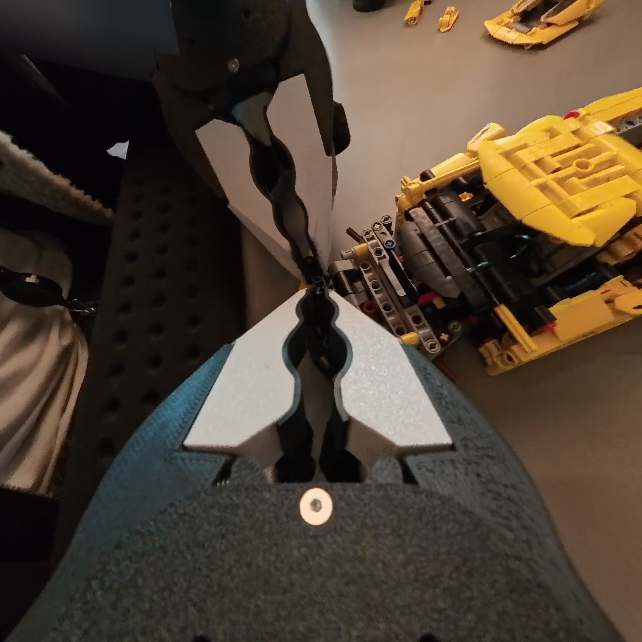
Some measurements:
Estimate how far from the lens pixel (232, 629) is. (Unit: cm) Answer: Around 3.7 centimetres.
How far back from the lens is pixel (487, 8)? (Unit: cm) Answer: Around 31.2 centimetres.
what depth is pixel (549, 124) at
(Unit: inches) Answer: Around 4.9 inches.
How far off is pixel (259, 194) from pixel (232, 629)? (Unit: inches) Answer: Around 6.4 inches.
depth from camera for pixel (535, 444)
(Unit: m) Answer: Around 0.136 metres.
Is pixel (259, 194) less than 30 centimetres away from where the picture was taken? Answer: Yes.
